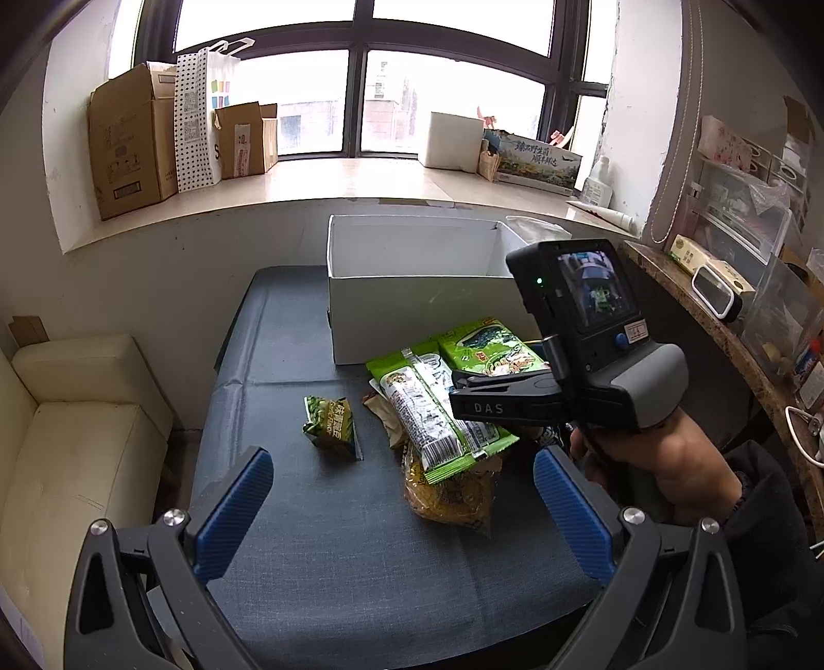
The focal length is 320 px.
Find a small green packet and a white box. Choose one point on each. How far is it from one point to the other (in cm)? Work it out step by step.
Small green packet: pixel (330, 424), depth ≈ 28.4 cm
White box: pixel (407, 280), depth ≈ 31.7 cm
Offset across the image ≈ 15.8 cm
Depth offset = 31.7 - 28.4 = 3.3 cm
Straight-line distance = √(offset across the image² + depth offset²) = √(15.8² + 3.3²) = 16.1 cm
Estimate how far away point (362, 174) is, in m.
0.662
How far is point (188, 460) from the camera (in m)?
0.802
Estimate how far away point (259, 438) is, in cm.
29.5
